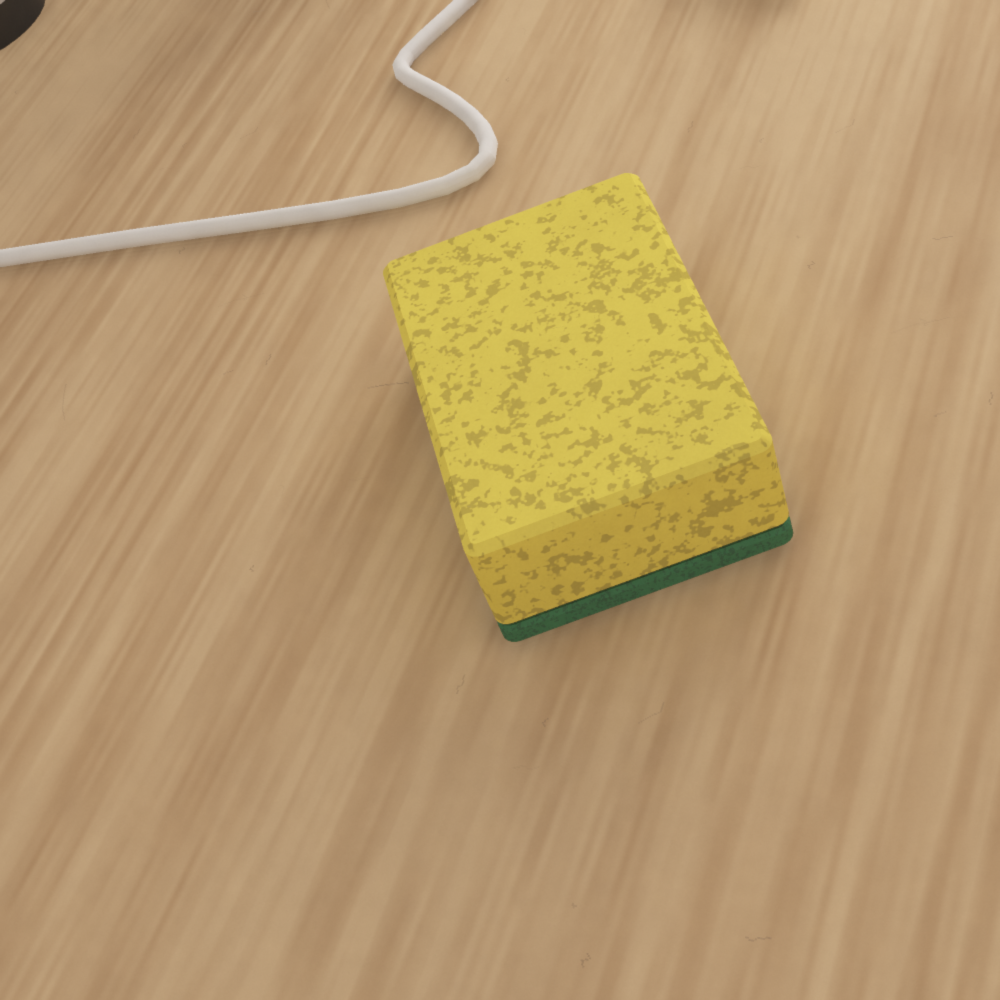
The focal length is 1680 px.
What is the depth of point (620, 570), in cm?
37.4
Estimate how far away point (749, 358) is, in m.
0.423
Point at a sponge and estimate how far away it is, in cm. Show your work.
Location: (583, 409)
Edge pixels: (436, 456), (727, 350)
Apparent span = sqrt((727 - 436)**2 + (456 - 350)**2) = 310 px
Actual span ~ 7.0 cm
Depth = focal length * actual span / apparent span = 1680 * 7.0 / 310 = 37.9 cm
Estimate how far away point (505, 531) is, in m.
0.360
